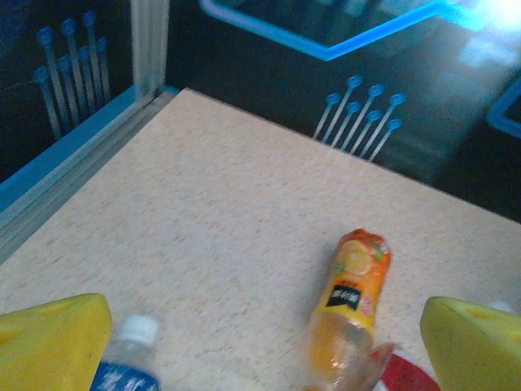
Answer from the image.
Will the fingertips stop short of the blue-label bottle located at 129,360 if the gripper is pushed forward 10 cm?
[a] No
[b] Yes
[a]
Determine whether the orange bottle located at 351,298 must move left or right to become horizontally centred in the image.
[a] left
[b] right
[a]
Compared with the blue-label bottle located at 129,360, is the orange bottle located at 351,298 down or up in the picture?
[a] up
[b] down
[a]
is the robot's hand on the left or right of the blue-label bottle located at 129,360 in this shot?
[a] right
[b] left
[a]
